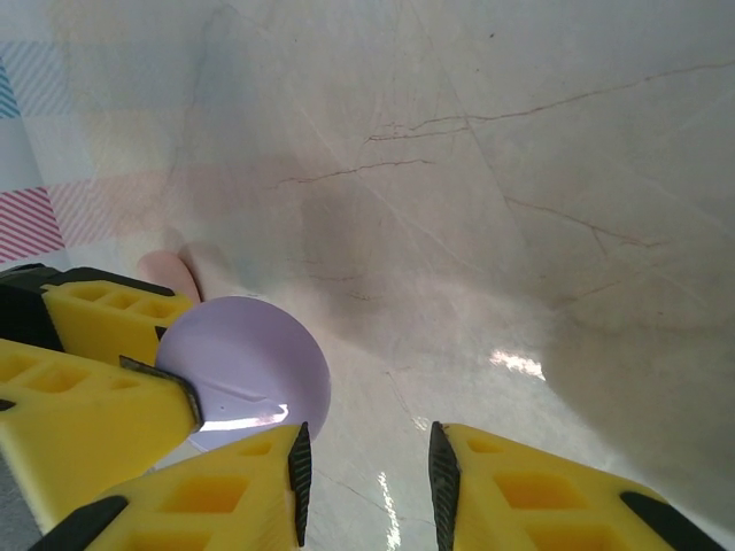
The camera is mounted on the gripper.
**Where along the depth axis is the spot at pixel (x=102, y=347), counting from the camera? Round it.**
14 cm.

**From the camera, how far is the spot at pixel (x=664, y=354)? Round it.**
8 cm.

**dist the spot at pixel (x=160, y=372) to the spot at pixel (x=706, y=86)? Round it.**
12 cm.

